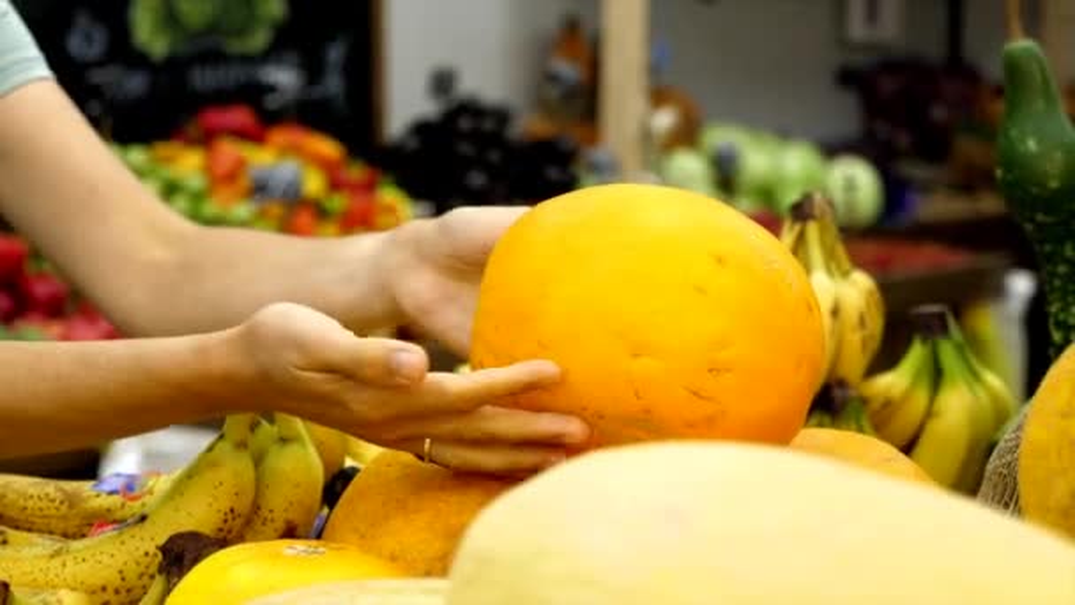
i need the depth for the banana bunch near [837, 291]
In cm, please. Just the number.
178.8
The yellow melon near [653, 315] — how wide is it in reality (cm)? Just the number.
17.9
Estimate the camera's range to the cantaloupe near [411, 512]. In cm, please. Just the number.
118.8
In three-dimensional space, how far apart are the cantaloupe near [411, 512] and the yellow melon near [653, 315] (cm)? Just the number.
16.8
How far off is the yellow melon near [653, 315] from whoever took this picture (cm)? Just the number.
114.8
